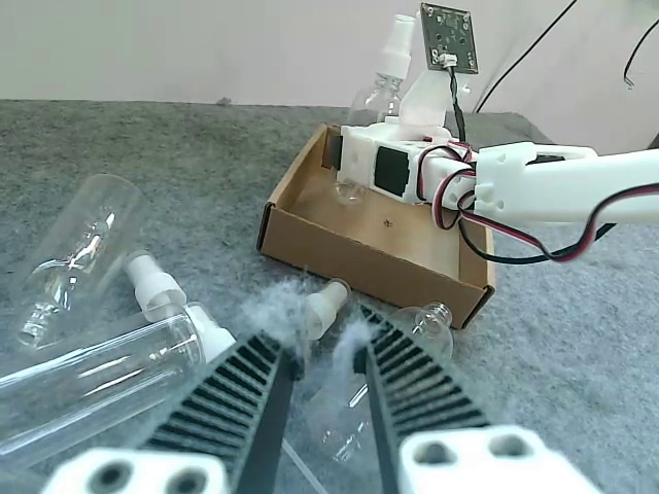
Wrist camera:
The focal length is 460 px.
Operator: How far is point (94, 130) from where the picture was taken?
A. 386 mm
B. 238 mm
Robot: A
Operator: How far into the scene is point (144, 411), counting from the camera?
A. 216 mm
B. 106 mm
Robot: A
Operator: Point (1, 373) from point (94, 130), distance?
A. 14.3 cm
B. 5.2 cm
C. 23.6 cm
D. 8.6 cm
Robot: C
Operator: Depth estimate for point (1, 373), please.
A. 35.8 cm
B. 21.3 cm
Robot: B
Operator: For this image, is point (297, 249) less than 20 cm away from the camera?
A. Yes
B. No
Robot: B
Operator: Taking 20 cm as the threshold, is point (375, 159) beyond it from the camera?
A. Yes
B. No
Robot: A
